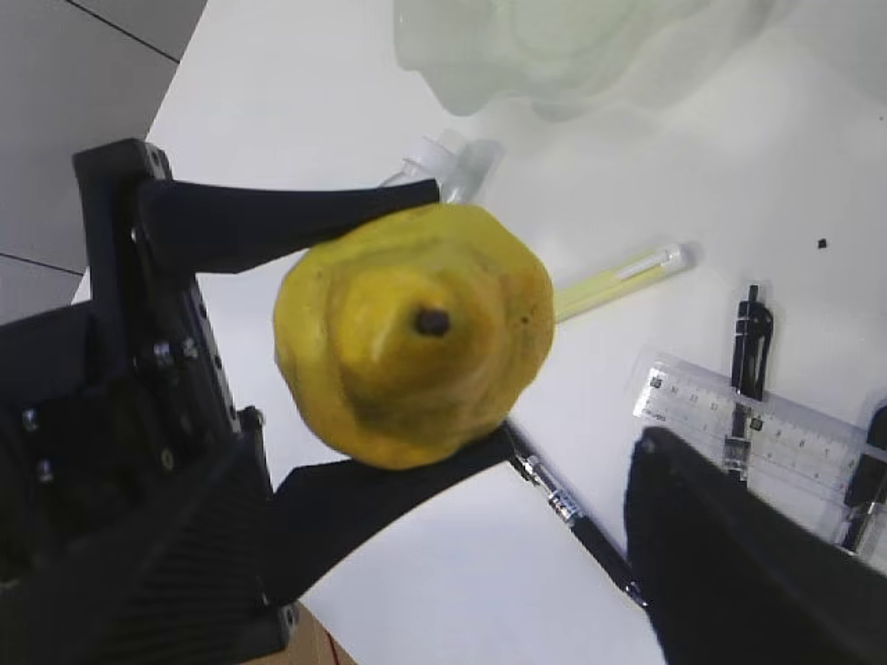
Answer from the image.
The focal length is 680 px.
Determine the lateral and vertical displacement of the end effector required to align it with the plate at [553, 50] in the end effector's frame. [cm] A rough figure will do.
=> right: 8 centimeters; up: 4 centimeters
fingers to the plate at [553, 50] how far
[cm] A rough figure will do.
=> roughly 38 centimeters
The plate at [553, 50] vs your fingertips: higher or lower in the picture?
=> higher
